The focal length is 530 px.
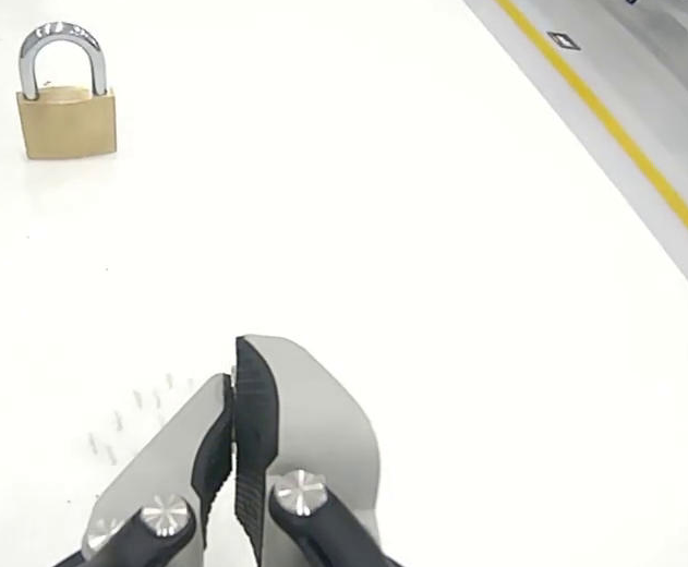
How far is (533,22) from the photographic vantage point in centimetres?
275.3

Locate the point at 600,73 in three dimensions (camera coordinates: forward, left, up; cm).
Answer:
(261.7, -106.0, 87.1)

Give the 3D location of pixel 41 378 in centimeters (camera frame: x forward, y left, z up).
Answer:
(17.6, 11.1, -3.4)

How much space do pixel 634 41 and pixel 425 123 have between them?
10.171 feet

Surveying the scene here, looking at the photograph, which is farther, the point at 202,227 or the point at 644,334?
the point at 644,334

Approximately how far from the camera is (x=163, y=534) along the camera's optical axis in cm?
7.2

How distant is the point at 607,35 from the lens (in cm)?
291.4

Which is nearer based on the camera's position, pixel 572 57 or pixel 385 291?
pixel 385 291

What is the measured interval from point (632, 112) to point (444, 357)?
2584 mm

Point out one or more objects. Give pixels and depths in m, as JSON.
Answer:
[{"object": "padlock", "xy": [64, 107], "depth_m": 0.229}]

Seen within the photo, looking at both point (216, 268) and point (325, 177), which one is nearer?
point (216, 268)

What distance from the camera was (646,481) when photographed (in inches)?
9.71

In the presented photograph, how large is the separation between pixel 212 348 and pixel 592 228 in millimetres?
243

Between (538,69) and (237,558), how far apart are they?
8.593 ft

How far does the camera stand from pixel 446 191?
32.3 centimetres

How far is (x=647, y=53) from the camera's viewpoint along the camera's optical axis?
2923mm

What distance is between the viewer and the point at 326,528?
0.255ft

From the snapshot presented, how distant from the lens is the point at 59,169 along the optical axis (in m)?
0.24
